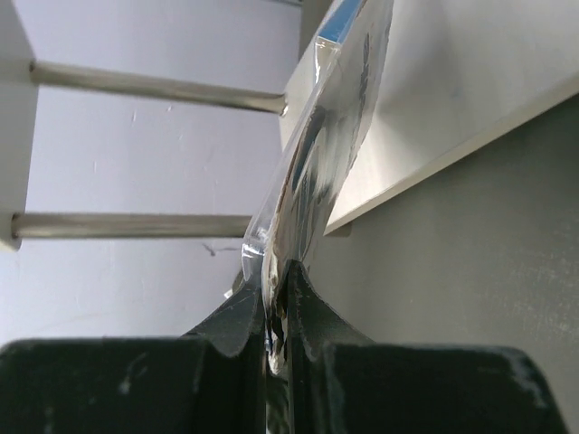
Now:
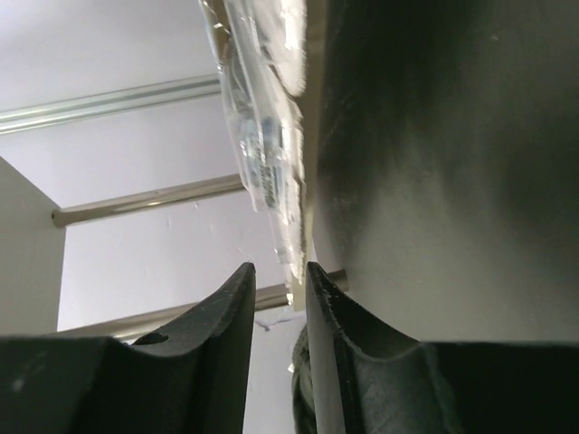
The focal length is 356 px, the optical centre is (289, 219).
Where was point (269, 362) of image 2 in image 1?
[207, 285]
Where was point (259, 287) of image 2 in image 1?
[216, 211]
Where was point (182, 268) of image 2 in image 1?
[137, 172]
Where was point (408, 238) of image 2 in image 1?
[506, 211]
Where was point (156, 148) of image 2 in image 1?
[136, 25]
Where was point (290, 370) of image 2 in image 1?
[226, 296]
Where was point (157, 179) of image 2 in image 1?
[130, 62]
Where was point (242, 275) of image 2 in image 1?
on the gripper
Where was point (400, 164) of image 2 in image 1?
[532, 149]
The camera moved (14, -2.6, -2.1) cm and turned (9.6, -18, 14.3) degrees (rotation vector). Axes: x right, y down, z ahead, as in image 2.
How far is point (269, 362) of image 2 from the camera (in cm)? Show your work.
In image 1: (207, 285)
Lens distortion: small
Without the rotation = (207, 285) rotated by (-9.6, 18, -14.3) degrees = (345, 353)
Parallax in x = 345 - 269 = 76 px
Pixels from centre = 345 - 289 = 56 px
Depth = (focal length * move right - pixels from centre * move ahead) / parallax = (356 * 14 - 56 * (-2.1)) / 76 = (4984 - (-117.6)) / 76 = 5101.6 / 76 = 67.1 cm
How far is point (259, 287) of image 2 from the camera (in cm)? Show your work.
In image 1: (216, 211)
Lens distortion: small
Without the rotation = (216, 211) rotated by (-9.6, 18, -14.3) degrees = (336, 275)
Parallax in x = 336 - 259 = 77 px
Pixels from centre = 336 - 289 = 47 px
Depth = (focal length * move right - pixels from centre * move ahead) / parallax = (356 * 14 - 47 * (-2.1)) / 77 = (4984 - (-98.7)) / 77 = 5082.7 / 77 = 66.0 cm
